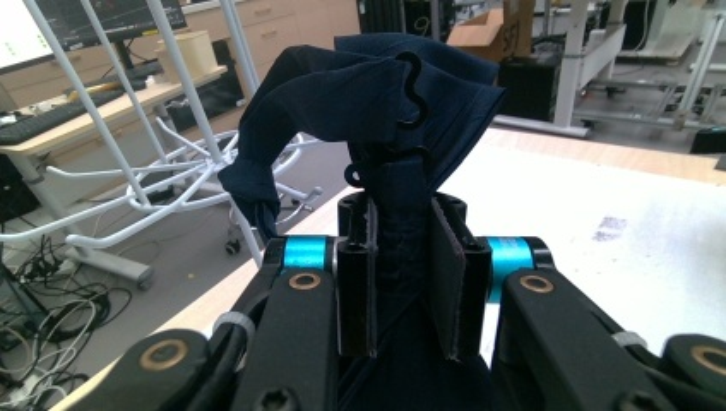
Which of the point at <702, 71> and the point at <504, 112> is the camera farther from?

The point at <504, 112>.

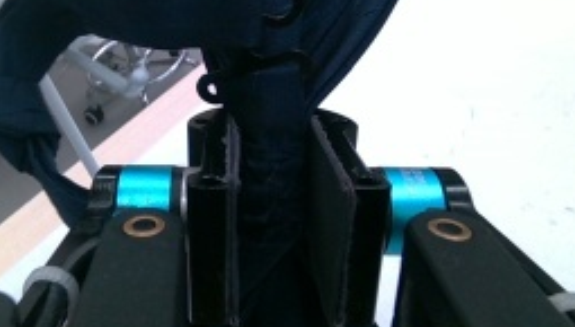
Which of the point at <190, 30> and the point at <558, 21> is the camera farther from?

The point at <558, 21>.

